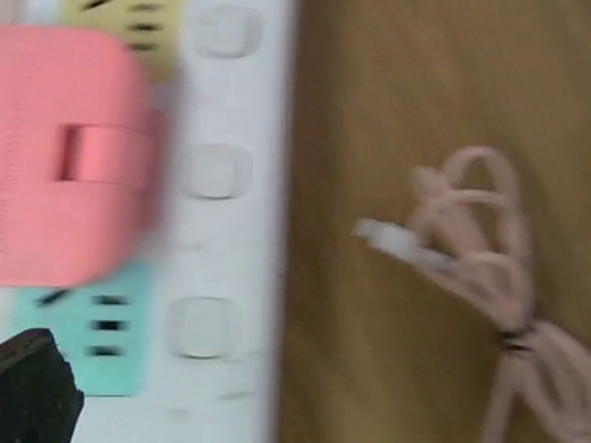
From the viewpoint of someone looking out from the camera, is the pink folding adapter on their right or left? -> left
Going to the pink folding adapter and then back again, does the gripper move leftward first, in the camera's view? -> yes
